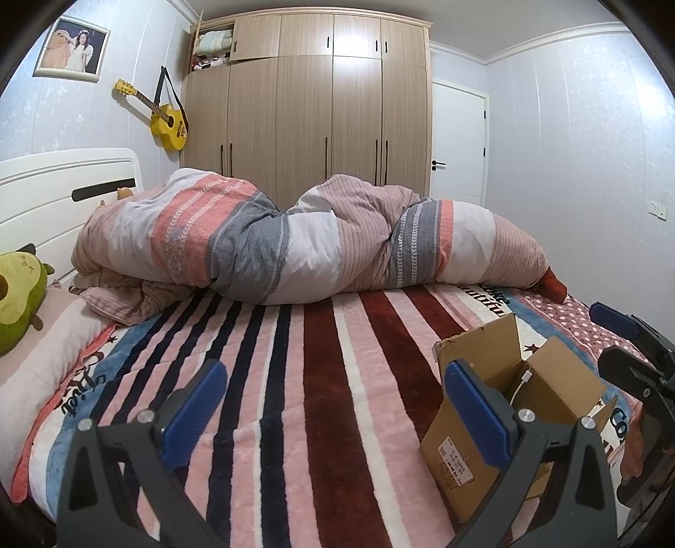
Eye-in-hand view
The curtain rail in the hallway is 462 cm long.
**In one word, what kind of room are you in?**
Bedroom

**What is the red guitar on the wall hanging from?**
The guitar is yellow, not red; it hangs by a black strap.

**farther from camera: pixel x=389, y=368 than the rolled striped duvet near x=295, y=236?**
nope

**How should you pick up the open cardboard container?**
Grip one of its side walls gently so that the cardboard doesn't crush or tear.

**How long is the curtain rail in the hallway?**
462 cm

